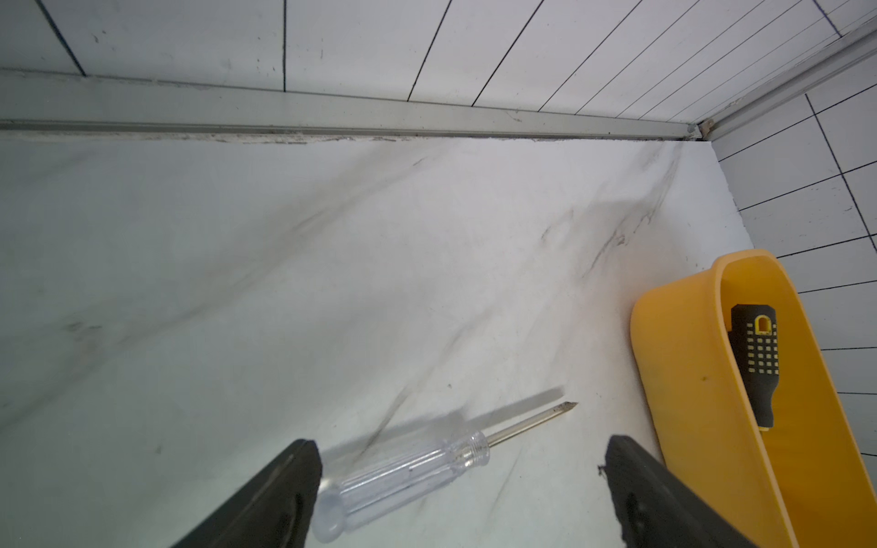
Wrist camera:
[request] Give me the side offset to the screwdriver at pixel (367, 495), measured from the fingertips.
[reply] left: 3.4 centimetres
[request] How much does the wrist need to advance for the fingertips to be even with the screwdriver at pixel (367, 495)?
[reply] 1.2 centimetres
[request] Teleop question: on the wrist feed, do I drive up or down to aim at the screwdriver at pixel (367, 495)?
[reply] down
